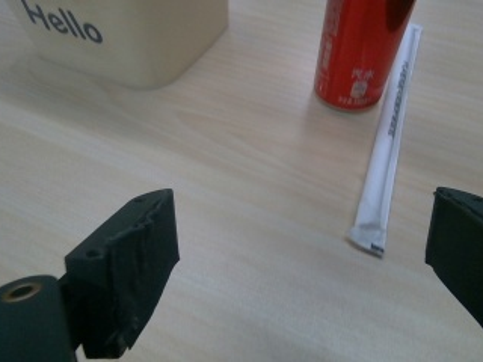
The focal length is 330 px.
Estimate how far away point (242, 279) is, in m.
0.183
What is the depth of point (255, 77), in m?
0.287
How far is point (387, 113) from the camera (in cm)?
25.8
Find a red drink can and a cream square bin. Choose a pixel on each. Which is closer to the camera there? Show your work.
Red drink can: pixel (366, 23), depth ≈ 20.8 cm
Cream square bin: pixel (130, 41), depth ≈ 23.5 cm
Compare the depths: 20.8 < 23.5
Closer: red drink can
